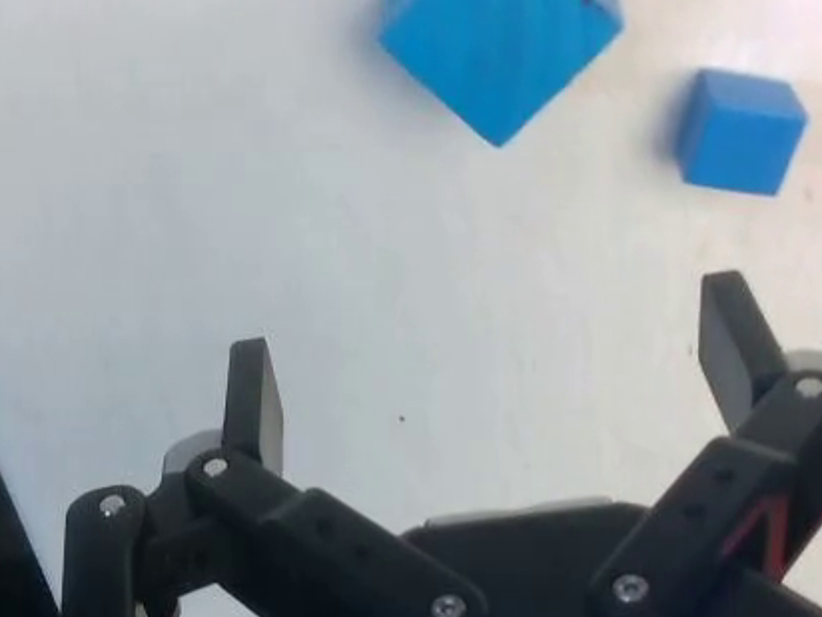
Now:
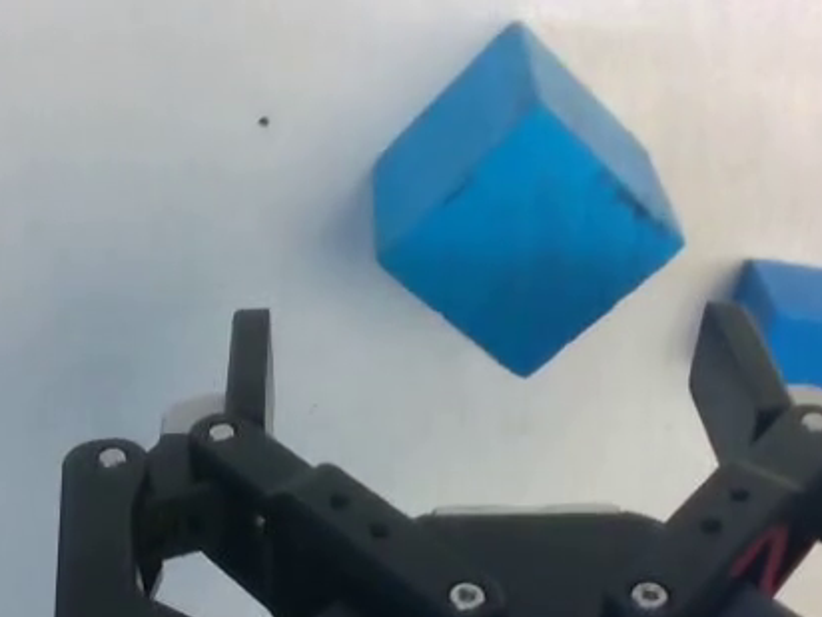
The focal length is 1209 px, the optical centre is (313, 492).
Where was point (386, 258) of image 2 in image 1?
[384, 38]
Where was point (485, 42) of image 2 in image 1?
out of view
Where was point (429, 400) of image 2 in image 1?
[438, 197]
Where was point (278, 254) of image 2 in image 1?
[311, 60]
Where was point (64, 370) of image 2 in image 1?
[137, 164]
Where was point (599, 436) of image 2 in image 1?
[582, 233]
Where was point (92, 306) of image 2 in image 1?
[160, 106]
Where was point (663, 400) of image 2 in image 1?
[635, 199]
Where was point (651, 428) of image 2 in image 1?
[626, 225]
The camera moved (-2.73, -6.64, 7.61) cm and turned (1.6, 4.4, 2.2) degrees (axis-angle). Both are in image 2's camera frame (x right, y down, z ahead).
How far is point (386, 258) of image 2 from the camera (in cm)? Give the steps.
Same point in image 1: (384, 38)
Lens distortion: small
With the camera's turn undone = (384, 38) rotated by (-1.6, -4.4, -2.2) degrees = (274, 76)
Disparity in y = 76 − 258 = -182 px
Pixels from centre = 76 − 492 = -416 px
Depth = (focal length × move down − pixels from centre × move ahead) ÷ disparity = (1209 × (-6.64) − (-416) × 7.61) ÷ (-182) = (-8027.76 − (-3165.76)) ÷ (-182) = -4862 ÷ (-182) = 26.7 cm
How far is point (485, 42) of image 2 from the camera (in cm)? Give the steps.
Same point in image 1: out of view, so can't triangulate
Depth by eye ≈ 29.4 cm
